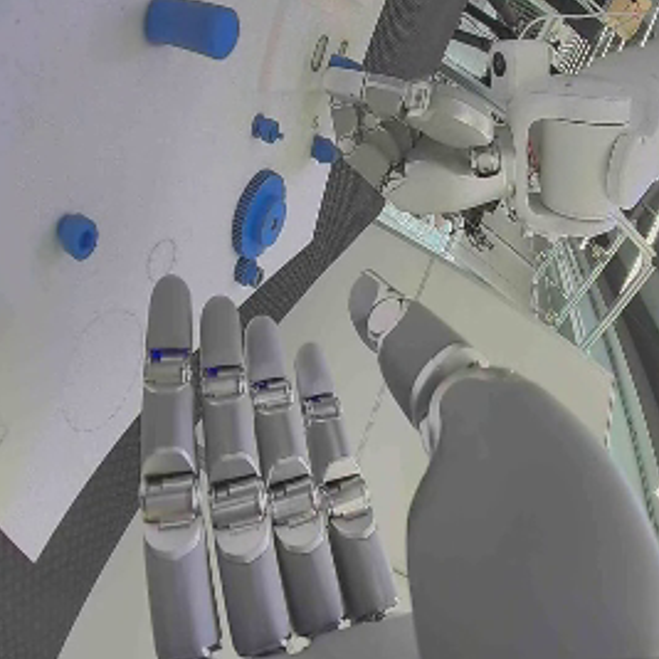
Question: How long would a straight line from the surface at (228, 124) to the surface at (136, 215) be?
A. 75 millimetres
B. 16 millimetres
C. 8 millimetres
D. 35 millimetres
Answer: A

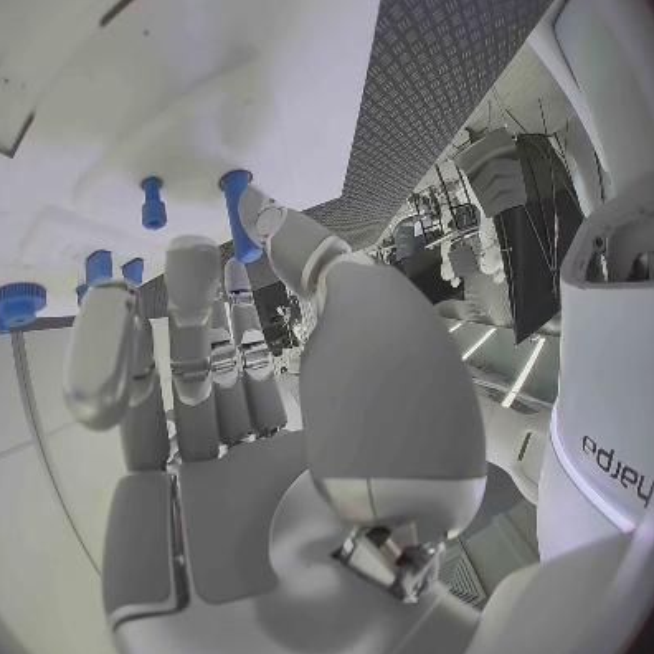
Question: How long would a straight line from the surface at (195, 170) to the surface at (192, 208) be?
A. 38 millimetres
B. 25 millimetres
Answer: A

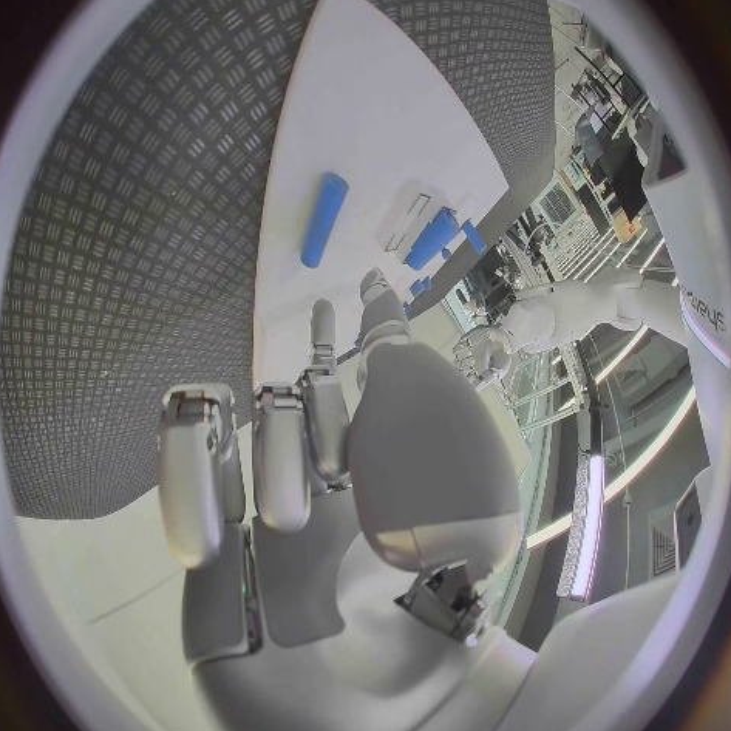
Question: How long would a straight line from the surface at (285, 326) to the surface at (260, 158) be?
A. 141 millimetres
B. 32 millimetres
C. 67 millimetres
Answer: A

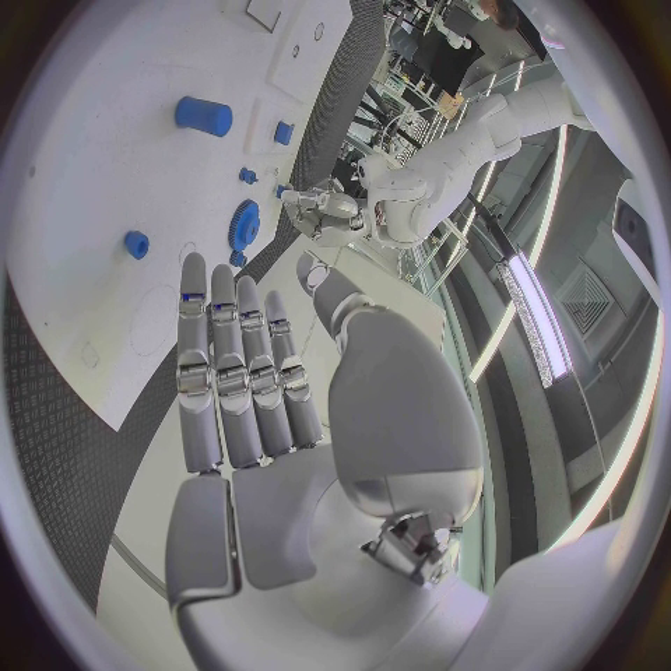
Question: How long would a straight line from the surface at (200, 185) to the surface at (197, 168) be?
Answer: 16 millimetres

